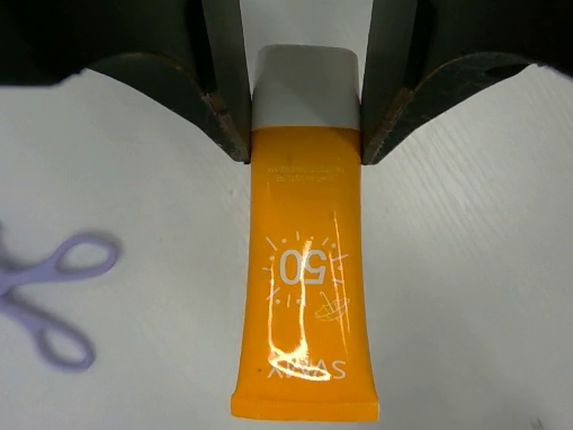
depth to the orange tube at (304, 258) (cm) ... 13.2
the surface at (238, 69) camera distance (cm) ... 10.6
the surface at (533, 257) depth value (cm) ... 25.3
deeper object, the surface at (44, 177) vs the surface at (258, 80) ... surface at (44, 177)
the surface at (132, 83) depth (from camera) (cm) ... 8.1
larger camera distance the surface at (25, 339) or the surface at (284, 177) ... surface at (25, 339)
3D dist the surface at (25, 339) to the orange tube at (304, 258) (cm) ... 21.6
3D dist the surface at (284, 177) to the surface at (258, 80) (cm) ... 3.3
